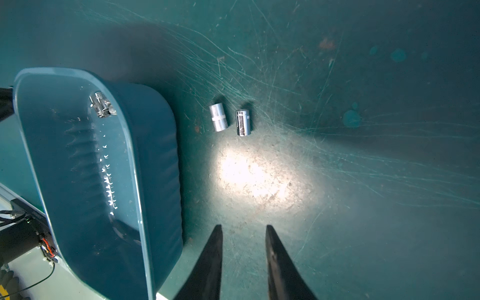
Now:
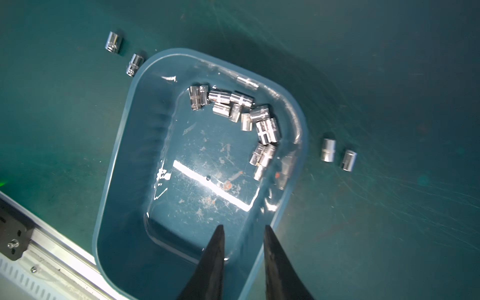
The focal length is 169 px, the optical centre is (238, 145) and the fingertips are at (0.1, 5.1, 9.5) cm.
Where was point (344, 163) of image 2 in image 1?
[238, 127]
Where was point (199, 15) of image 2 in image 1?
[78, 26]
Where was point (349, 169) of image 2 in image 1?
[246, 133]
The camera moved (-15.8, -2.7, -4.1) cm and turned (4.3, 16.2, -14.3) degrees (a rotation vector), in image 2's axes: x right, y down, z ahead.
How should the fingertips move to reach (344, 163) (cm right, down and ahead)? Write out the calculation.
In image 1: (238, 127)
Lens distortion: small
Without the rotation = (238, 127) rotated by (-4.3, -16.2, 14.3) degrees = (193, 134)
Shift in x = 193 − 344 = -151 px
Pixels from centre = 193 − 238 = -45 px
Depth = (focal length × move right − pixels from centre × move ahead) / shift = (169 × (-15.8) − (-45) × (-4.1)) / (-151) = (-2670.2 − 184.5) / (-151) = -2854.7 / (-151) = 18.9 cm
Right of the camera ≈ 11.8 cm
Down from the camera ≈ 1.8 cm
From the fingertips = (right, down, depth) − fingertips = (11.8, 1.8, 18.9) − (0.1, 5.1, 9.5) = (11.7, -3.3, 9.4) cm
Between the fingers? no
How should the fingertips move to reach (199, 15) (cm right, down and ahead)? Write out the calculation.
In image 1: (78, 26)
Lens distortion: small
Without the rotation = (78, 26) rotated by (-4.3, -16.2, 14.3) degrees = (21, -46)
Shift in x = 21 − 199 = -178 px
Pixels from centre = 21 − 238 = -217 px
Depth = (focal length × move right − pixels from centre × move ahead) / shift = (169 × (-15.8) − (-217) × (-4.1)) / (-178) = (-2670.2 − 889.7) / (-178) = -3559.9 / (-178) = 20.0 cm
Right of the camera ≈ -4.7 cm
Down from the camera ≈ -14.5 cm
From the fingertips = (right, down, depth) − fingertips = (-4.7, -14.5, 20.0) − (0.1, 5.1, 9.5) = (-4.8, -19.6, 10.5) cm
Between the fingers? no
